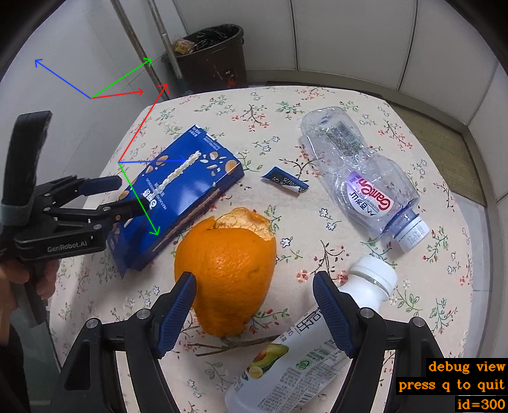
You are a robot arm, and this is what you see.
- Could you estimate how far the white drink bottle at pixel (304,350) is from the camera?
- 10.6 cm
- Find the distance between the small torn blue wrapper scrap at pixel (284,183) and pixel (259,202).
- 2.9 cm
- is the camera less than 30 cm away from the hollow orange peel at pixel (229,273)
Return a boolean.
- true
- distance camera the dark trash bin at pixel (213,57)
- 37.7 cm
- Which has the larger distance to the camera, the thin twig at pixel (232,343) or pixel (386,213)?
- the thin twig at pixel (232,343)
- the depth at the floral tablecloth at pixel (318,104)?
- 22.5 cm
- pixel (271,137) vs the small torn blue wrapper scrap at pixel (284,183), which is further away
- pixel (271,137)
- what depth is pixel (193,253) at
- 13.2 cm
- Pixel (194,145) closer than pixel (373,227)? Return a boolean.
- false
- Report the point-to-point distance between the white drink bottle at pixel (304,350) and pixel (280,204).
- 12.6 cm
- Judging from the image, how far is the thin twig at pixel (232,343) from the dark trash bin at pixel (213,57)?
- 60.6 cm
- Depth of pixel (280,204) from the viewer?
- 18.1 cm
